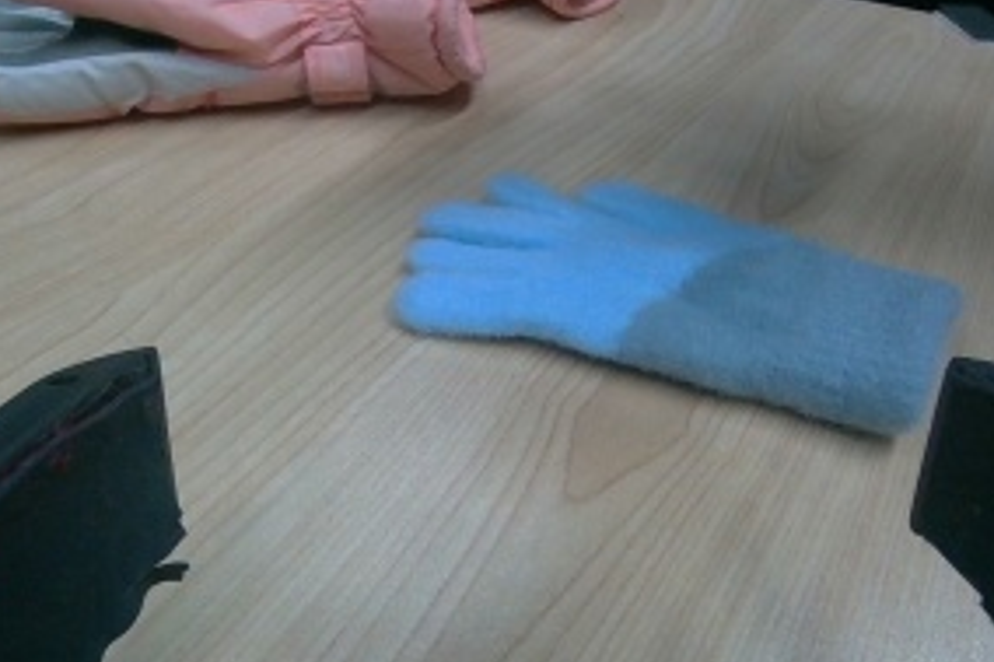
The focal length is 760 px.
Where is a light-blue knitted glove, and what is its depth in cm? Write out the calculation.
Location: (614, 274)
Edge pixels: (417, 234), (944, 351)
Size in pixels = √((944 − 417)² + (351 − 234)²) = 540 px
Physical size ≈ 13.5 cm
Depth = focal length × physical size ÷ size in pixels = 760 × 13.5 ÷ 540 = 19.0 cm
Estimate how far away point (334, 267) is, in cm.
21.2
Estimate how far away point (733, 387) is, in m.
0.172
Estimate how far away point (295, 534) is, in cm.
14.7
